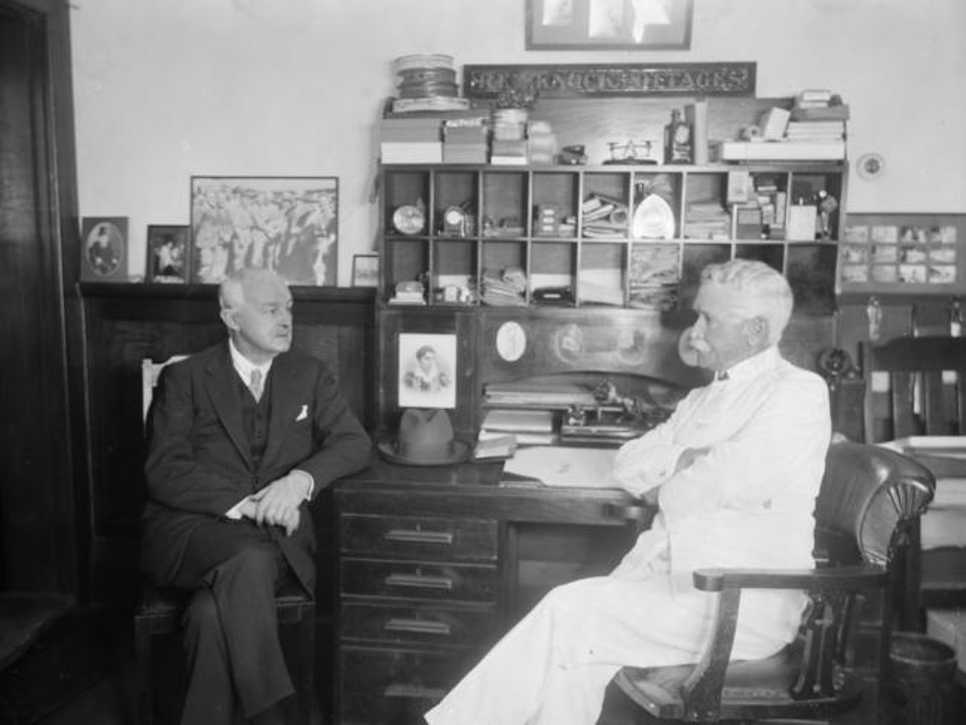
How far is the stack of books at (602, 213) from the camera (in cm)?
361.5
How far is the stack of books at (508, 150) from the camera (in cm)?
353.1
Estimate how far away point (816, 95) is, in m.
3.443
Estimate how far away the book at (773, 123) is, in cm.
344.1
